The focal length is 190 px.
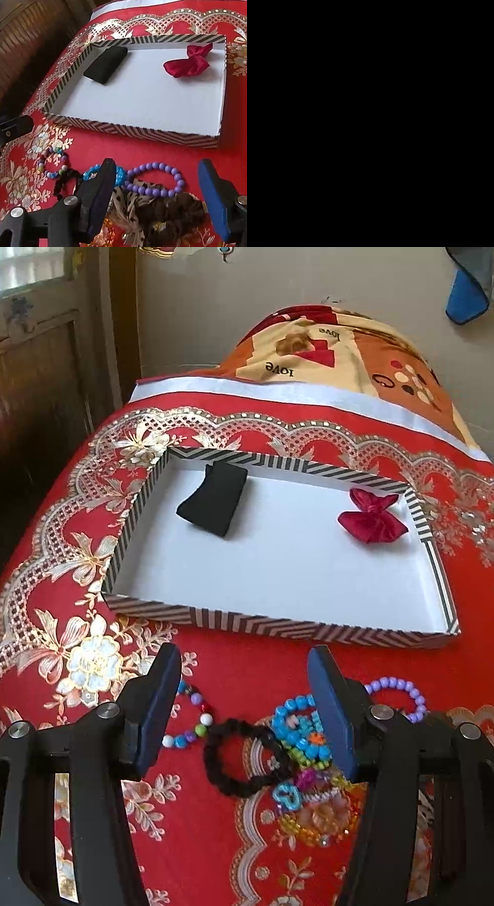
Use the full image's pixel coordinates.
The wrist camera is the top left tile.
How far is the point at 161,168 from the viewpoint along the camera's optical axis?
239mm

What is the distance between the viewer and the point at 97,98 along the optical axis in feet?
1.22

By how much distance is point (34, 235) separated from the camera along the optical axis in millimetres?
68

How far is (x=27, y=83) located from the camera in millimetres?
606

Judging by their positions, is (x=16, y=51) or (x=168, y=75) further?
(x=16, y=51)

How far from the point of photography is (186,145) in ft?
0.80

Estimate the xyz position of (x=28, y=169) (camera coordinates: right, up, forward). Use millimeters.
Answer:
(-192, -91, 344)

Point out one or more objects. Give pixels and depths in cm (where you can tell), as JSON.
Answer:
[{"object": "red satin bow", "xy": [187, 63], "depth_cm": 30.4}, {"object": "shallow striped tray", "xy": [139, 131], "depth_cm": 25.6}, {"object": "leopard-print bow", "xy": [152, 220], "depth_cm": 20.0}, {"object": "black pouch", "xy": [106, 67], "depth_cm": 38.6}, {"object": "purple bead bracelet", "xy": [157, 180]}]

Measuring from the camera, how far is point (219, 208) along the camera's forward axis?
70 mm

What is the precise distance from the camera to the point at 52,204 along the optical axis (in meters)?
0.28

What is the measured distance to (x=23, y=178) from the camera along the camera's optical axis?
33.6 centimetres

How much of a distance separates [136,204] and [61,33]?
2.370ft

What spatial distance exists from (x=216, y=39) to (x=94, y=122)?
0.892ft

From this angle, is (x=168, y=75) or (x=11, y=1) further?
(x=11, y=1)

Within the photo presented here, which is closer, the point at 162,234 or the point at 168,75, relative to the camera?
the point at 162,234

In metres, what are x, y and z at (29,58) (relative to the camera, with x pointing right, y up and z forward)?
(-0.344, 0.223, 0.597)

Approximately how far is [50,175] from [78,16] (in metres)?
0.72

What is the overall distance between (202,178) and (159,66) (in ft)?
0.97
